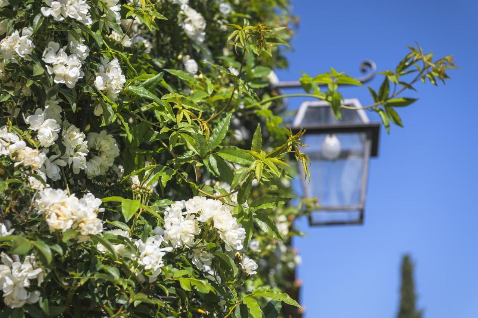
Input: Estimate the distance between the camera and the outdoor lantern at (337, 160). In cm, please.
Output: ~298 cm
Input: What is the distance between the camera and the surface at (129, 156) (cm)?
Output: ~199 cm
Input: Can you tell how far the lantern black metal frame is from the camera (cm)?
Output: ~290 cm
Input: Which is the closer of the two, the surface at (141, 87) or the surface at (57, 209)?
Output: The surface at (57, 209)
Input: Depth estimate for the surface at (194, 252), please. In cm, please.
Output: ~186 cm
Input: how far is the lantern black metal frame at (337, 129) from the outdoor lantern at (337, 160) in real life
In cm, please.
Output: ~14 cm
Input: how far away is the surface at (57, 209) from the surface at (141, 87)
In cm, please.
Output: ~40 cm
